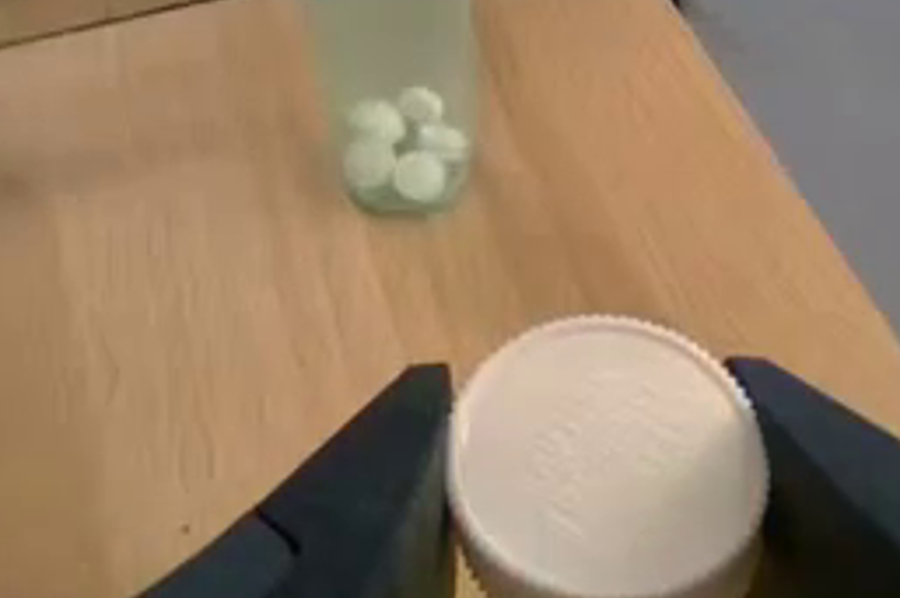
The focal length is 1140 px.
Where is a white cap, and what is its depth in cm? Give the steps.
Pixel: (604, 445)
Opposite edges: (450, 480), (765, 480)
Size in pixels = 765 - 450 = 315 px
Actual size ≈ 2.4 cm
Depth = focal length × actual size / size in pixels = 1140 × 2.4 / 315 = 8.7 cm
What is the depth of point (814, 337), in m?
0.163
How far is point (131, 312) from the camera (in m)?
0.165
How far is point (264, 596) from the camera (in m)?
0.063
